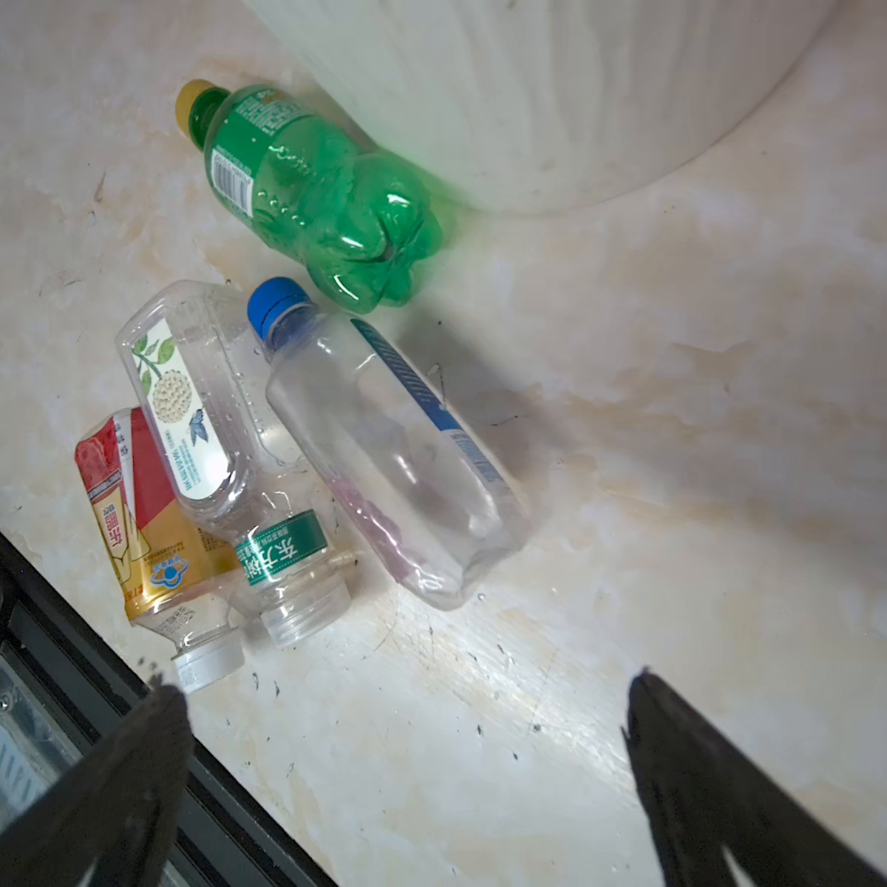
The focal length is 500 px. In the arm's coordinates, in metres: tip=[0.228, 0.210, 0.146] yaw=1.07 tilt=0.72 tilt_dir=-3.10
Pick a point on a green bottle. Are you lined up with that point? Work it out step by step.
Green bottle: at (330, 201)
Going straight down, the gripper lands at: (527, 583)
Offset right in the image ≈ -0.063 m
Offset up in the image ≈ 0.148 m
Image right, in the arm's axes = (cos(yaw), sin(yaw)) = (cos(1.07), sin(1.07)) = (0.480, 0.877)
Image up, in the arm's axes = (-sin(yaw), cos(yaw)) = (-0.877, 0.480)
Move = offset right × image right + offset up × image up = -0.063 × (0.480, 0.877) + 0.148 × (-0.877, 0.480) = (-0.160, 0.016) m
Goal = tip + move = (0.228, 0.210) + (-0.160, 0.016) = (0.068, 0.226) m
Distance to move = √((-0.160)² + 0.016²) = 0.161 m
Lined up (within 0.02 m)? 0.161 ≥ 0.02, so no
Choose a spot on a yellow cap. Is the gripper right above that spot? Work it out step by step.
Yellow cap: at (192, 87)
Going straight down, the gripper lands at: (527, 583)
Offset right in the image ≈ -0.151 m
Offset up in the image ≈ 0.231 m
Image right, in the arm's axes = (cos(yaw), sin(yaw)) = (cos(1.07), sin(1.07)) = (0.480, 0.877)
Image up, in the arm's axes = (-sin(yaw), cos(yaw)) = (-0.877, 0.480)
Move = offset right × image right + offset up × image up = -0.151 × (0.480, 0.877) + 0.231 × (-0.877, 0.480) = (-0.275, -0.022) m
Goal = tip + move = (0.228, 0.210) + (-0.275, -0.022) = (-0.047, 0.188) m
Distance to move = √((-0.275)² + (-0.022)²) = 0.276 m
Lined up (within 0.02 m)? 0.276 ≥ 0.02, so no
